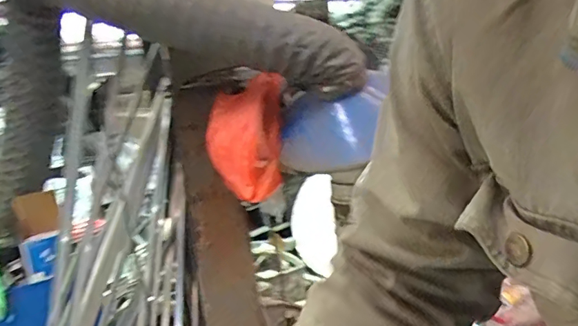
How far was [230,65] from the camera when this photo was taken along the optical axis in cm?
128.3

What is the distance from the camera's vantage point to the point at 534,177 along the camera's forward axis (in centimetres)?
25.6

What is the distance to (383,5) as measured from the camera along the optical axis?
8.572 ft

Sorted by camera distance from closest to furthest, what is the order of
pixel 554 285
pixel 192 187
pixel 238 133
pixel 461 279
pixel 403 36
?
pixel 554 285, pixel 403 36, pixel 461 279, pixel 238 133, pixel 192 187

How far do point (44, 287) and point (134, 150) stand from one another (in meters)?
0.50

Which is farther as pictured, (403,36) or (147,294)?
(147,294)

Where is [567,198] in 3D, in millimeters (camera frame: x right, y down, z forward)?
(145, 18, 247)

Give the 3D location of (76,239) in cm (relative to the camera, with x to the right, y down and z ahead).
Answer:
(-65.0, 23.4, 145.5)

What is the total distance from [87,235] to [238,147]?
0.62m

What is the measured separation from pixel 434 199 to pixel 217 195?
3.551ft

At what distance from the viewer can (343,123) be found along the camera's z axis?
1169mm

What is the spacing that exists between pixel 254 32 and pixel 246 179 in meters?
0.43

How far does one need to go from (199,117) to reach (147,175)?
0.949ft

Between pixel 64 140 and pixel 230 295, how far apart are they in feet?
2.43

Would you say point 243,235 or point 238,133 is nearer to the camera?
point 238,133

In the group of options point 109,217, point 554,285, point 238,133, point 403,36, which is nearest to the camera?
point 554,285

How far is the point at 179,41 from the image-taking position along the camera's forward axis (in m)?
1.15

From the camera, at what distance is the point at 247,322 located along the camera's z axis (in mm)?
1444

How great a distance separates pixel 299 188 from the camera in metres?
2.53

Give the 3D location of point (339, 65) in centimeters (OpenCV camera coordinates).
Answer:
(12.1, -23.2, 113.7)

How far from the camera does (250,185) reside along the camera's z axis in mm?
1164

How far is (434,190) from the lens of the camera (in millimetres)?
322

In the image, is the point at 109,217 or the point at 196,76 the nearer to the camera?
the point at 196,76
